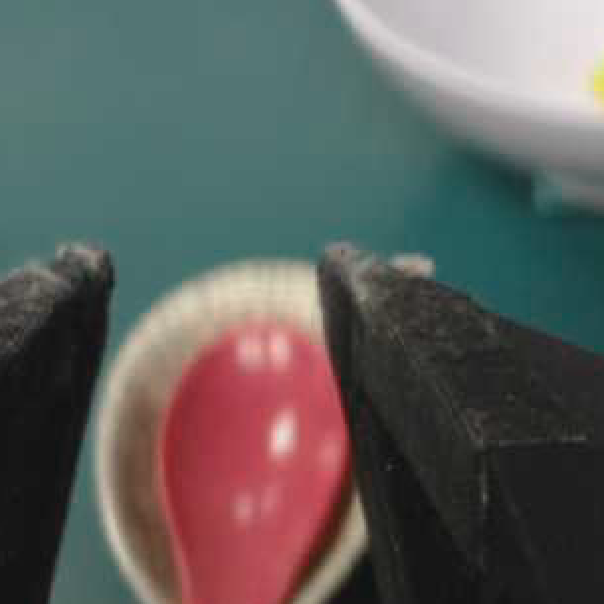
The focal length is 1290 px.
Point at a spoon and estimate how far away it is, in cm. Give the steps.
Location: (252, 464)
Opposite edges: (161, 488), (343, 488)
Apparent size = 343 - 161 = 182 px
True size: about 3.7 cm
Depth = focal length * true size / apparent size = 1290 * 3.7 / 182 = 26.2 cm
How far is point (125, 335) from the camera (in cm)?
31.3
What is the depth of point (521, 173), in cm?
33.2
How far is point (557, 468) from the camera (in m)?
0.083
